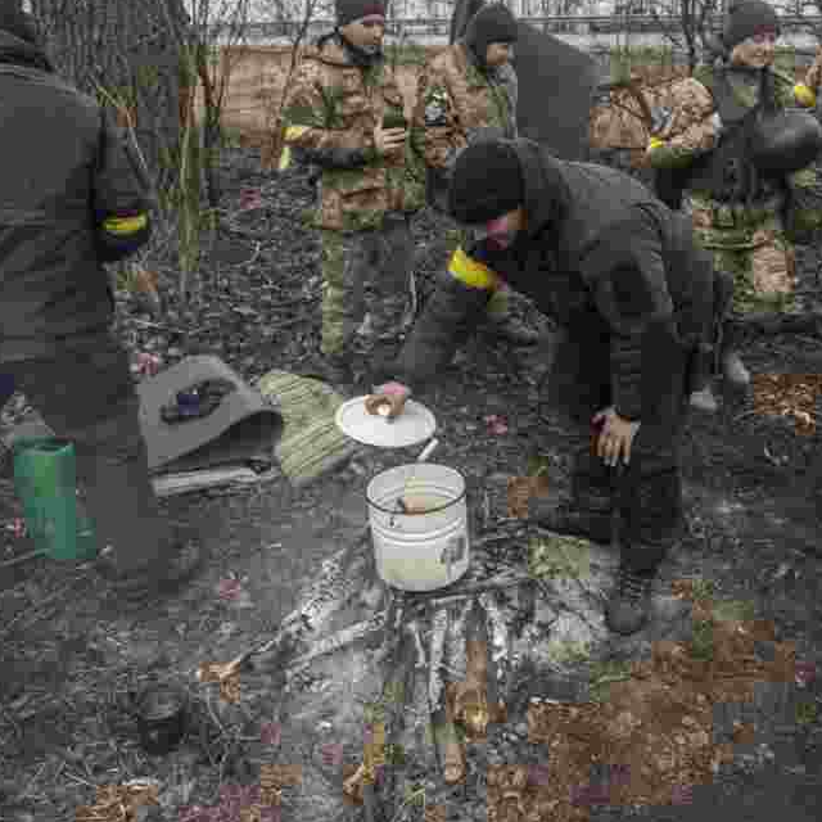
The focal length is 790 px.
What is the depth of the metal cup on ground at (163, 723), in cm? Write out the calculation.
Opposite edges: (155, 683), (155, 754)
Actual size: about 24.7 cm
Size in pixels = 754 - 683 = 71 px
Distance = focal length * actual size / size in pixels = 790 * 24.7 / 71 = 274.8 cm
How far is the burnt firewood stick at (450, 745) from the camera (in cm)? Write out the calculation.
Opposite edges: (441, 708), (458, 782)
Actual size: about 26.5 cm
Size in pixels = sqrt((458 - 441)^2 + (782 - 708)^2) = 76 px
Distance = focal length * actual size / size in pixels = 790 * 26.5 / 76 = 275.5 cm
